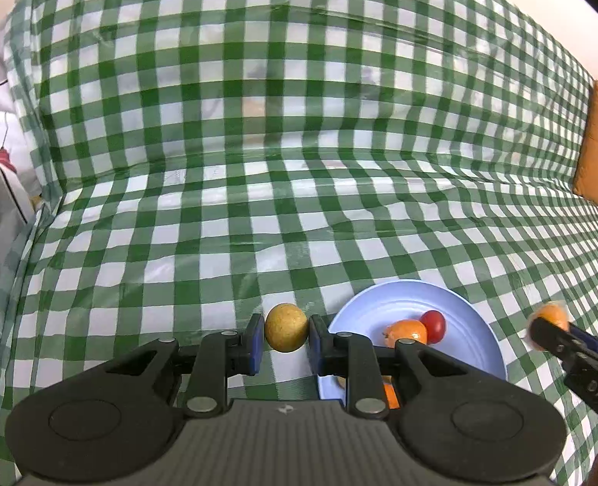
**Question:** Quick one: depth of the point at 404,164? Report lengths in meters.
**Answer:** I'd estimate 0.470 m.

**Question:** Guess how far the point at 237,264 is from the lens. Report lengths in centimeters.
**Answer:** Roughly 29.9 cm from the viewpoint.

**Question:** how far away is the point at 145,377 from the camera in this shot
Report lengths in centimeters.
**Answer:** It's 6.3 cm away.

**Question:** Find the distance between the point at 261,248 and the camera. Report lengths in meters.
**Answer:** Approximately 0.319 m.

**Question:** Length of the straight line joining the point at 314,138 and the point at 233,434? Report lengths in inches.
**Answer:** Around 17.6 in, point to point.

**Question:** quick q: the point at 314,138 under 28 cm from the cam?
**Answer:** no

